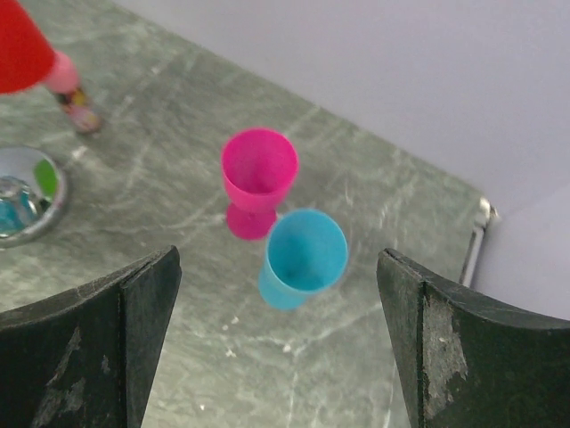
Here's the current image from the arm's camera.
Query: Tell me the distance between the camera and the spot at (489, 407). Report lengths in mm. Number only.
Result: 72
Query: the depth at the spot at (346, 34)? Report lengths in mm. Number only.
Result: 486
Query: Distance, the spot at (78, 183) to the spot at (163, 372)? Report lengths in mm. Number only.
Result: 291
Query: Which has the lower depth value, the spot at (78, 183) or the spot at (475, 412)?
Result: spot at (475, 412)
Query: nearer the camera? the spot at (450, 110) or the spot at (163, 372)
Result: spot at (163, 372)
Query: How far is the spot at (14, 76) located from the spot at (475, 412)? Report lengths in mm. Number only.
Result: 440
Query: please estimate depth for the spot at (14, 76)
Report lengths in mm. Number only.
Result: 336
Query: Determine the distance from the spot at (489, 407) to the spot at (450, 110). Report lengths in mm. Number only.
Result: 510
